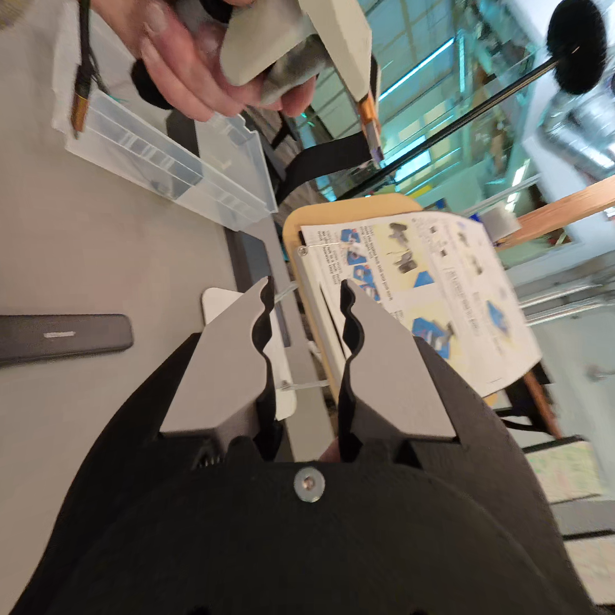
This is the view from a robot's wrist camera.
- Compute the norm of the vector from the spot at pixel x=537, y=9 to the spot at pixel x=520, y=31. (Unit: mm)
- Estimated: 1016 millimeters.
- Which of the spot at pixel x=66, y=252 and the spot at pixel x=520, y=31 is at the greater distance from the camera?
- The spot at pixel x=520, y=31, I'd say.
- camera distance: the spot at pixel x=192, y=355 less than the spot at pixel x=2, y=329? True or false?
- True
- Let me know the depth of the spot at pixel x=32, y=123. (Unit: mm)
- About 291 millimeters from the camera.
